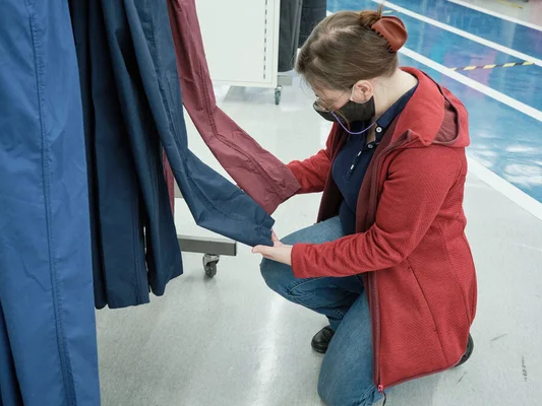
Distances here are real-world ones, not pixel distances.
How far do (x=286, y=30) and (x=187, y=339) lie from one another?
2.20 meters

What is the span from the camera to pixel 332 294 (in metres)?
1.69

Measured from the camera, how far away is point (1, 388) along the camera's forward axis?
1.03 meters

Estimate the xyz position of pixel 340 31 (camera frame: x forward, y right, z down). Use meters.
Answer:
(1.25, 0.15, -0.36)

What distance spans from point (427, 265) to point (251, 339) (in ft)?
2.20

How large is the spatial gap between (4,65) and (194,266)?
4.79 ft

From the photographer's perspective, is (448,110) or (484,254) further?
(484,254)

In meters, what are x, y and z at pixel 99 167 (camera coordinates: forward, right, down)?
(1.15, -0.33, -0.07)

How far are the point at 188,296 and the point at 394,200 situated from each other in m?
0.97

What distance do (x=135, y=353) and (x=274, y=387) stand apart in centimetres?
43

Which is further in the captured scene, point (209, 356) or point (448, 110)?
point (209, 356)

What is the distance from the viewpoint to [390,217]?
132cm

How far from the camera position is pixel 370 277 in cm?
146

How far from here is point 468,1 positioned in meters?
7.04

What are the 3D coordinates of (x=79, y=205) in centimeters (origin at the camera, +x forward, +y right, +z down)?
(94, -30, 0)

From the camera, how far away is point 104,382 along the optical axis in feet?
5.55

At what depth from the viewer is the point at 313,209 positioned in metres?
2.59

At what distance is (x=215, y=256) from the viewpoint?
6.83 feet

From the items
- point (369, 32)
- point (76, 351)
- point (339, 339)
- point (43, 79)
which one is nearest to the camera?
point (43, 79)

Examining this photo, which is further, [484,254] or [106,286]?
[484,254]

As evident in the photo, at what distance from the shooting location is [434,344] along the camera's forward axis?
146 centimetres

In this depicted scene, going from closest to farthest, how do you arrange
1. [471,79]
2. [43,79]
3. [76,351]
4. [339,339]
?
1. [43,79]
2. [76,351]
3. [339,339]
4. [471,79]

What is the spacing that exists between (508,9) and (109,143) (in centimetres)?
658
